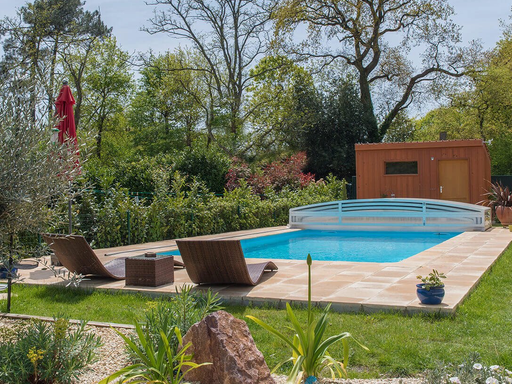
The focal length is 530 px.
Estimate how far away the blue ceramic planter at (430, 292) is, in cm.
470.7
